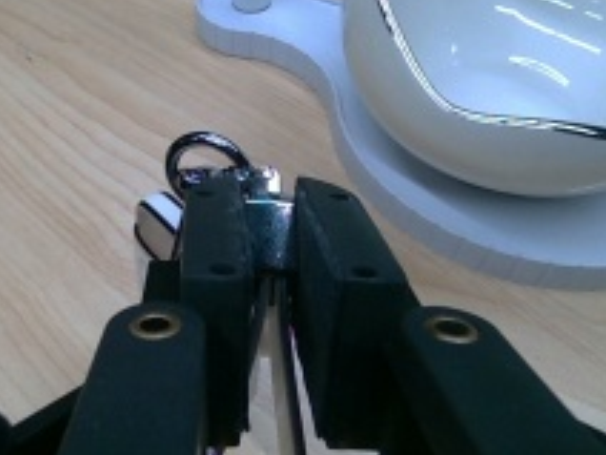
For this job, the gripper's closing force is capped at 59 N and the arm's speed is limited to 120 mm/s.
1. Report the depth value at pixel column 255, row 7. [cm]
roughly 31.1 centimetres
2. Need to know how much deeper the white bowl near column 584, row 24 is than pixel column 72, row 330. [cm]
roughly 4.6 centimetres
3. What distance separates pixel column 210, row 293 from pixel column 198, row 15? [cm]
roughly 26.3 centimetres
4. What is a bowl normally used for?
A bowl is normally used to hold or serve food.
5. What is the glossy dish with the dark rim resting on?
It is resting on a pale board with a curvy edge.
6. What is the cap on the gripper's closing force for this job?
The gripper's closing force is capped at 59 N.
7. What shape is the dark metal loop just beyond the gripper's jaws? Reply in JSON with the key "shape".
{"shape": "ring"}
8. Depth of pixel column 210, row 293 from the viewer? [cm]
roughly 7.9 centimetres
